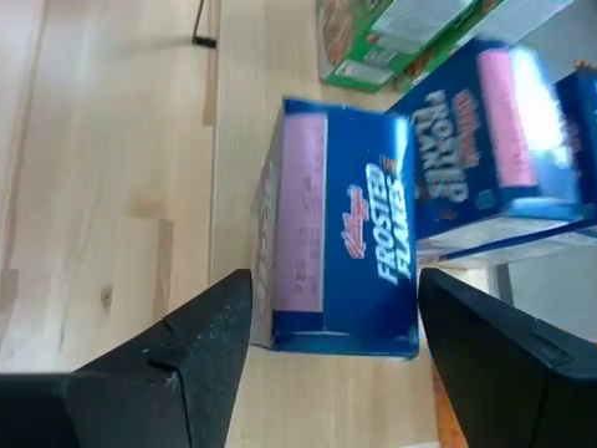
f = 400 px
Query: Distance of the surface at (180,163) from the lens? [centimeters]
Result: Approximately 37.4 cm
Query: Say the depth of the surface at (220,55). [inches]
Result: Approximately 9.8 in
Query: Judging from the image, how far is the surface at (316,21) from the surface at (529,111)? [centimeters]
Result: Approximately 18.4 cm
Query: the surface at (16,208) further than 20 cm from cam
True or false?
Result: True
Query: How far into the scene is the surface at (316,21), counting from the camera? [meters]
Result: Approximately 0.283 m
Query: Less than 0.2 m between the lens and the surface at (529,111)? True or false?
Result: True
